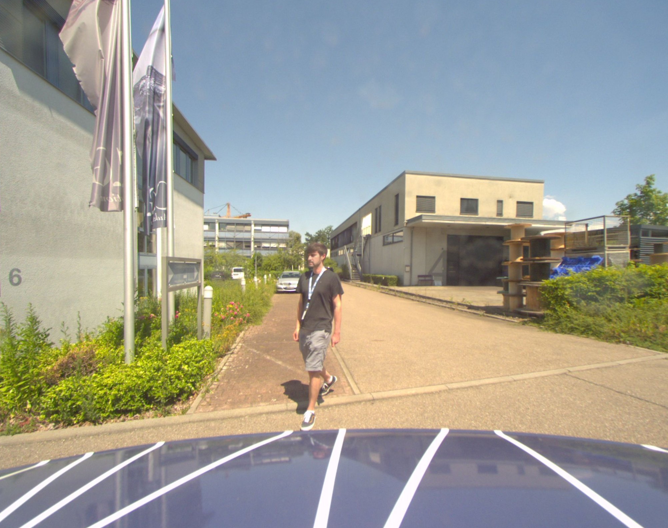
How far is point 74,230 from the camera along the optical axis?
882 centimetres

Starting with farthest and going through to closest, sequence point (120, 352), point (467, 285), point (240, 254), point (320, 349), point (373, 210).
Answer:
point (240, 254) → point (373, 210) → point (467, 285) → point (120, 352) → point (320, 349)

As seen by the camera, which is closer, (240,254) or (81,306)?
(81,306)

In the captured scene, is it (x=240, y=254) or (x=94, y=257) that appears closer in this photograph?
(x=94, y=257)

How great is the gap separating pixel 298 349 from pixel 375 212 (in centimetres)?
3071

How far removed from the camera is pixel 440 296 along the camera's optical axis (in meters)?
16.1

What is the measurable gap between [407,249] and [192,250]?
50.5 feet

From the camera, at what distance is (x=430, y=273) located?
24.2 m

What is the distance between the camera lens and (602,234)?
8.26m

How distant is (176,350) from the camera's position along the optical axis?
194 inches

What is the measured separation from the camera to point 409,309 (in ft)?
40.8

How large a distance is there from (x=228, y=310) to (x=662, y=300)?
36.4 feet

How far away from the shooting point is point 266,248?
5507 cm

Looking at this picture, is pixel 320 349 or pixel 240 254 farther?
pixel 240 254

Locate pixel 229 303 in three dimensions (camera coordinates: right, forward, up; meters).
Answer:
(-3.04, 8.94, -1.18)

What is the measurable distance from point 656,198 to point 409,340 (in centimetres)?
2614

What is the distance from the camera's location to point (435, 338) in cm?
698

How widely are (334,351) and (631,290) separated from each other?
8.37m

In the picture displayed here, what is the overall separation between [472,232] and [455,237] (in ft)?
4.69

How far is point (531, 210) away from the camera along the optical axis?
25.5m

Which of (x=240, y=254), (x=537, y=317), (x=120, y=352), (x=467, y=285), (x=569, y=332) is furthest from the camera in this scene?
(x=240, y=254)

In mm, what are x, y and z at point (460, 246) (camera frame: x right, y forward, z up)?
(10607, 24960, 1451)

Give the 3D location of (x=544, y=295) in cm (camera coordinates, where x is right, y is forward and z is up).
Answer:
(538, 749, -81)
